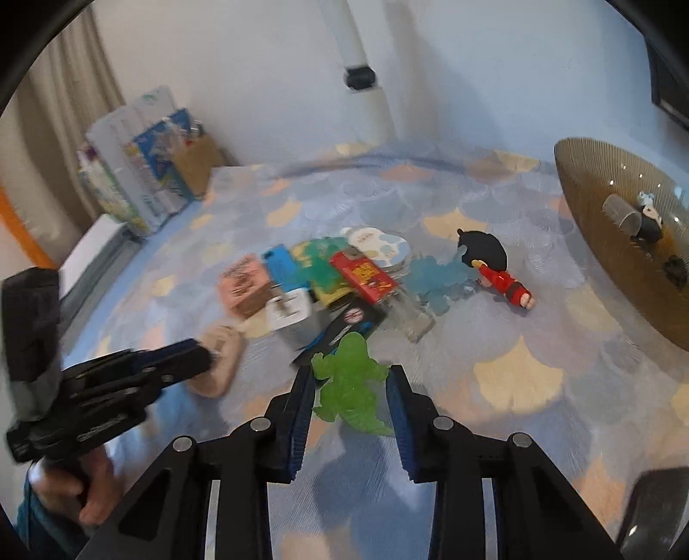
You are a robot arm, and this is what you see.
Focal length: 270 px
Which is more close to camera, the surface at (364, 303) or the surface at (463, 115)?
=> the surface at (364, 303)
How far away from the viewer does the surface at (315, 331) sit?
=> about 16.8 centimetres
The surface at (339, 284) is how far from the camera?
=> about 18.6 centimetres
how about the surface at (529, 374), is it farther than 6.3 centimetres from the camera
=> yes
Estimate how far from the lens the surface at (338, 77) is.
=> about 27.8 centimetres
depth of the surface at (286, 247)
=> about 25.6 centimetres
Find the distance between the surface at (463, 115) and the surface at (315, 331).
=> about 33.2 centimetres
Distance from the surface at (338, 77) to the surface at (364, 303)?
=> about 34.1 centimetres
